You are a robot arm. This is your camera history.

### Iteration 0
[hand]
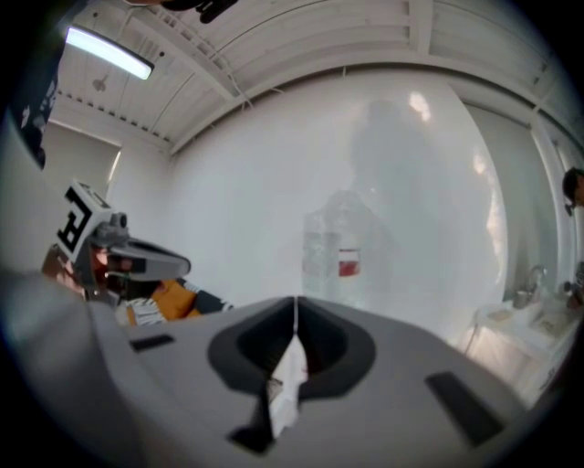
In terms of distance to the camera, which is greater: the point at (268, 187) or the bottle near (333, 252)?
point at (268, 187)

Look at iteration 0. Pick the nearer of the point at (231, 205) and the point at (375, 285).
point at (375, 285)

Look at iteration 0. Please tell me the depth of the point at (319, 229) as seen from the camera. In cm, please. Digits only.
51.8


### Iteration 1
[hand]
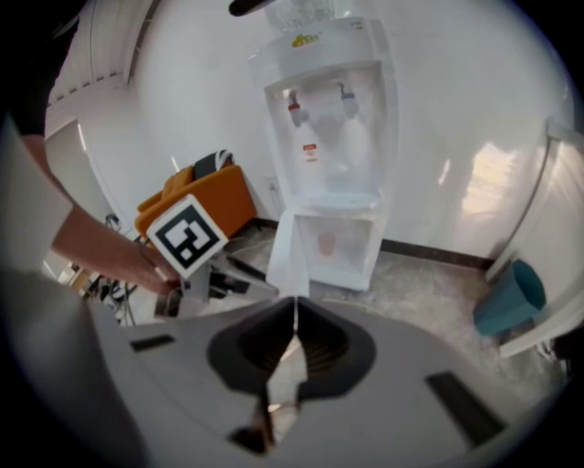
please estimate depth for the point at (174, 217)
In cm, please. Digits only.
11.4


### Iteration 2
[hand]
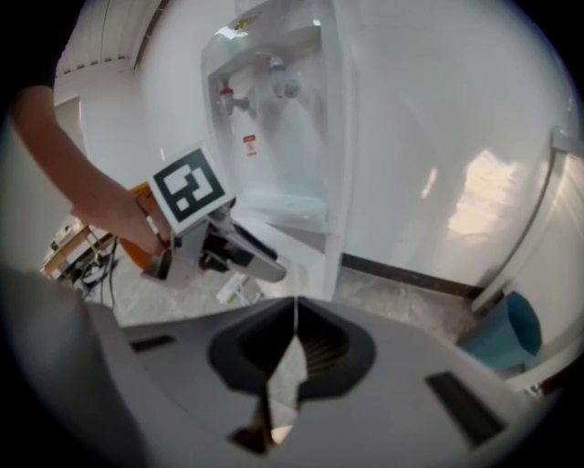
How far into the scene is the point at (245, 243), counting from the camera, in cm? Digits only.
15.0

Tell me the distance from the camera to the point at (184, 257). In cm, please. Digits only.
11.0

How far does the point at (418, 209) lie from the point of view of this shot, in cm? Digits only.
37.3

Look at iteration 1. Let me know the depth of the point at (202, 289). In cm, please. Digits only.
13.3

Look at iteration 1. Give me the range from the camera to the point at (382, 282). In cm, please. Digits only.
56.7

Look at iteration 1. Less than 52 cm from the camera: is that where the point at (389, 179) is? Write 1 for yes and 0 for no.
1

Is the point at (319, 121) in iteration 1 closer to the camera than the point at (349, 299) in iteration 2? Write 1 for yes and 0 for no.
1

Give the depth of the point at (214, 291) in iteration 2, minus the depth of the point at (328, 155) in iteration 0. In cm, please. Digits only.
-21.9

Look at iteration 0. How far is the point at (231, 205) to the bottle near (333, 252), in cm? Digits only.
96.6

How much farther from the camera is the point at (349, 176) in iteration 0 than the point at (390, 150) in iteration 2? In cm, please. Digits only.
41.0

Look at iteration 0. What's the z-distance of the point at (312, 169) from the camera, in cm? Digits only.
84.2

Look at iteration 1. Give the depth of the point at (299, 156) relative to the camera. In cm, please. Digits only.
33.4

